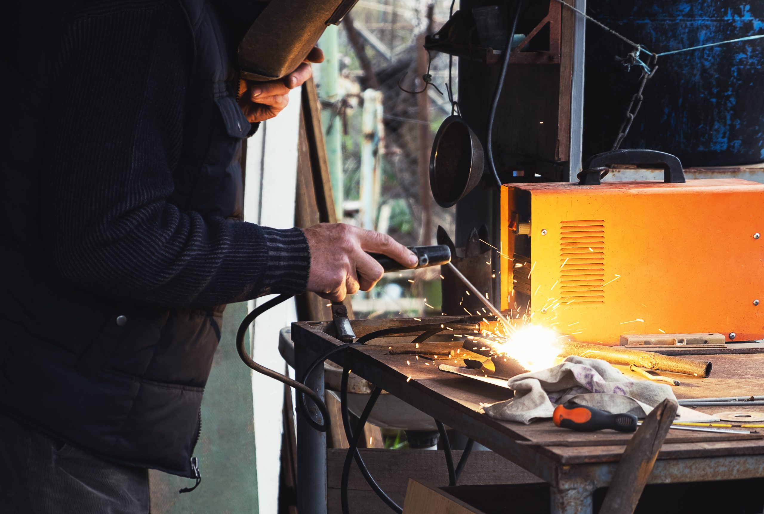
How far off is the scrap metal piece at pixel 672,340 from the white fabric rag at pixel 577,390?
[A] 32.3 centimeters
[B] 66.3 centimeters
[A]

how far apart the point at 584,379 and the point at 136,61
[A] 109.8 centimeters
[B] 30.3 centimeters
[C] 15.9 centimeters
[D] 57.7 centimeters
[D]

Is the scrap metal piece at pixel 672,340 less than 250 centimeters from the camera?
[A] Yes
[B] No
[A]

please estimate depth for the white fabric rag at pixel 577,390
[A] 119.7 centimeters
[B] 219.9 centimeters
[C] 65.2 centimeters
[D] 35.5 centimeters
[A]

